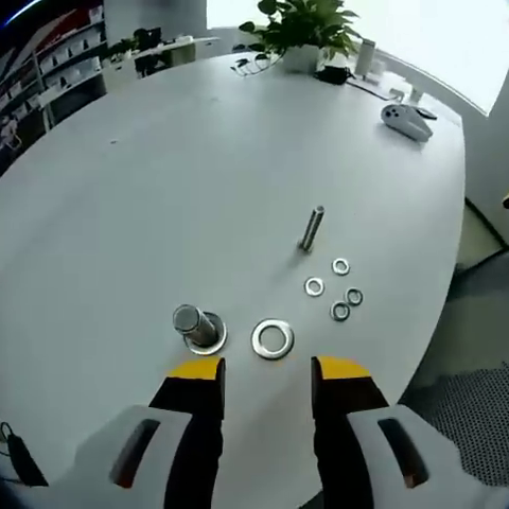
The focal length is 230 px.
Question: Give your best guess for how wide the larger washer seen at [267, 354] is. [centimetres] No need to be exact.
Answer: 4 cm, roughly.

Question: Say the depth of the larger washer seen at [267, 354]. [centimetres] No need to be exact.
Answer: It's about 18 cm away.

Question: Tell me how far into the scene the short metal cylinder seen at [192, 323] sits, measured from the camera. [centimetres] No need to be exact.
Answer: Approximately 12 cm.

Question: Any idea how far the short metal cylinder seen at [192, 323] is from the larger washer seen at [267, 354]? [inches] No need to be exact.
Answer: Straight line: 3 in.

